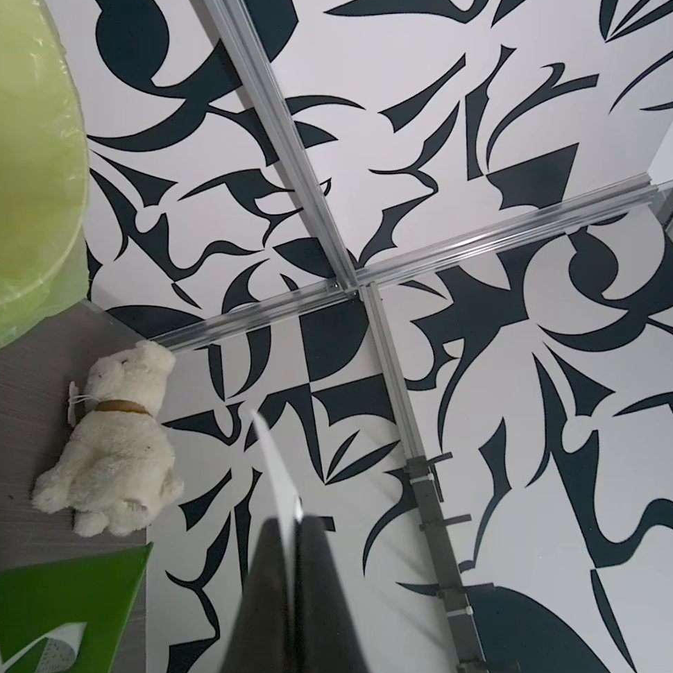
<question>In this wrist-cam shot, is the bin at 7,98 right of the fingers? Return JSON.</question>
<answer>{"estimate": false}</answer>
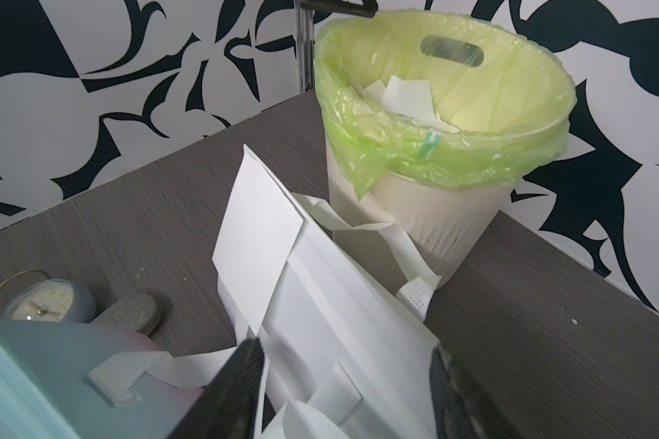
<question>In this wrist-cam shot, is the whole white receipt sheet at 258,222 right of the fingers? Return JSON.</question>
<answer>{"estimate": false}</answer>
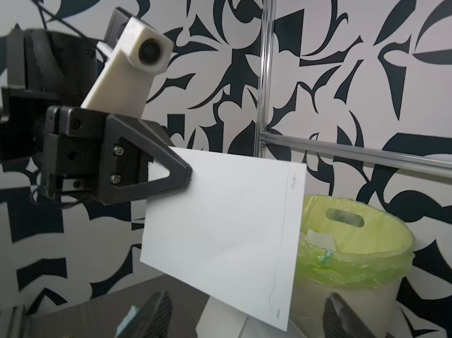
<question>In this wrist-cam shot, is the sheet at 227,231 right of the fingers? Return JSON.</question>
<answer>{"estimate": false}</answer>
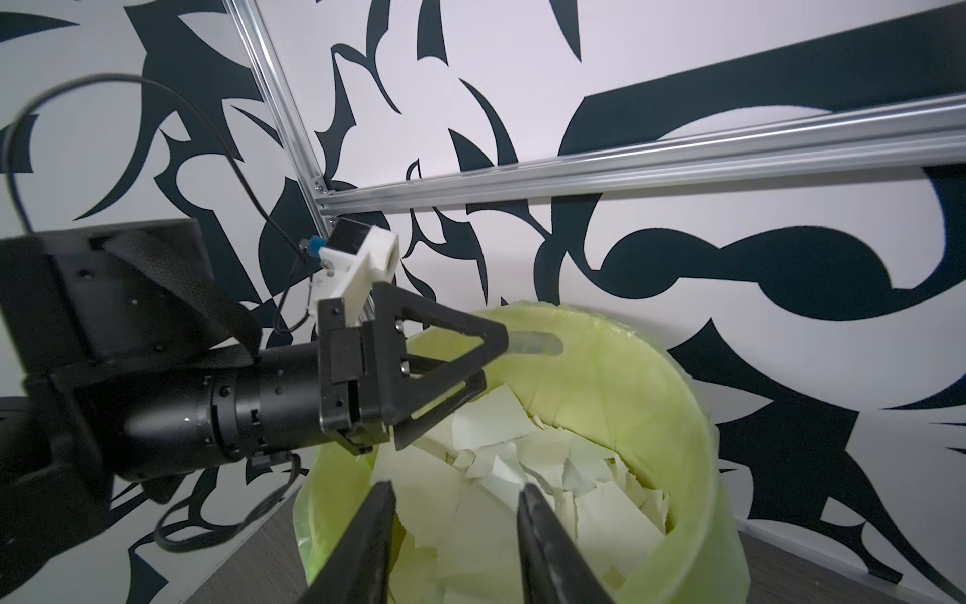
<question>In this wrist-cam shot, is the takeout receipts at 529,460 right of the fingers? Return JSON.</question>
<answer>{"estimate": true}</answer>
